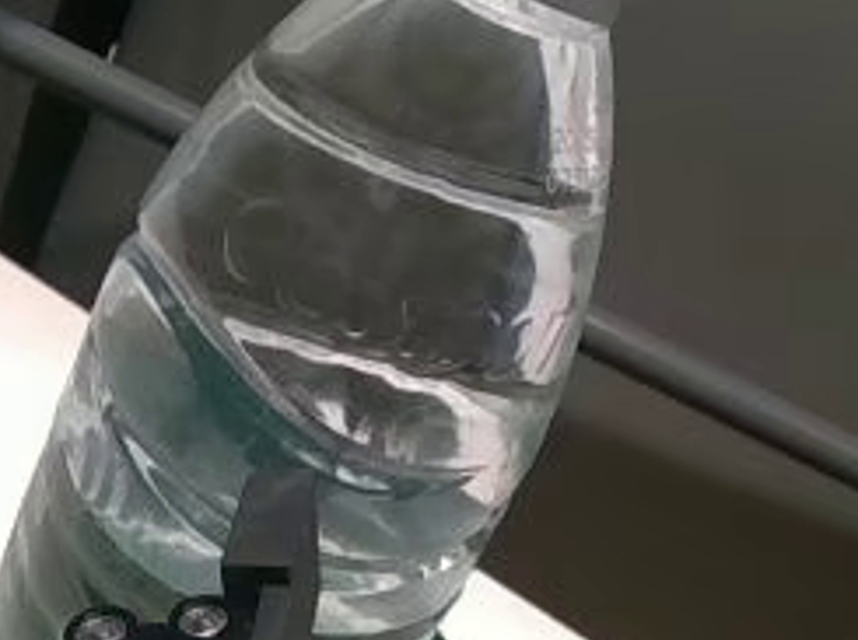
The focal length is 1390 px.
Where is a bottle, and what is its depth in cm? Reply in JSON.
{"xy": [348, 285], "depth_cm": 15.1}
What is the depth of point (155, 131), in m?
0.64
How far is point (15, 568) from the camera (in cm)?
19.2
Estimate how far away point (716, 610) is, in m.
0.91
